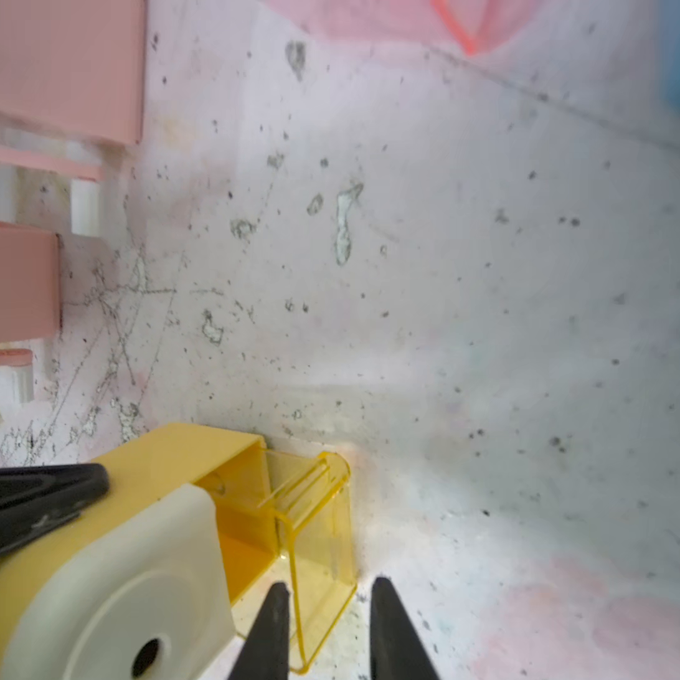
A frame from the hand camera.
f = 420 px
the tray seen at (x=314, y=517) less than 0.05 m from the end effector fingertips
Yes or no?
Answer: Yes.
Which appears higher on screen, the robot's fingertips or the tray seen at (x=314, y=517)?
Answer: The tray seen at (x=314, y=517).
